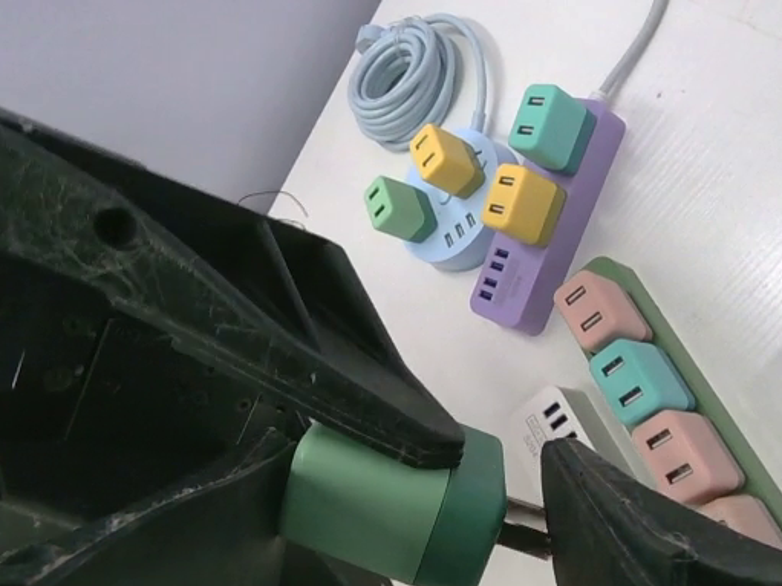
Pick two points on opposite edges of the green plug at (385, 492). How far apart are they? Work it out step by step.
True size ≈ 4.3 cm
Edges: (292, 469), (502, 522)
Size in pixels = √((502 − 292)² + (522 − 469)²) = 217 px
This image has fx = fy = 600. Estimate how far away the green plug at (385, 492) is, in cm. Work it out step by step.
Distance = focal length × true size ÷ size in pixels = 600 × 4.3 ÷ 217 = 11.9 cm
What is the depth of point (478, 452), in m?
0.133
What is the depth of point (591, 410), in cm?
38.4
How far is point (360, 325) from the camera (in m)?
0.155
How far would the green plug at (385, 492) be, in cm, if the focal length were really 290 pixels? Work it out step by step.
Distance = focal length × true size ÷ size in pixels = 290 × 4.3 ÷ 217 = 5.7 cm
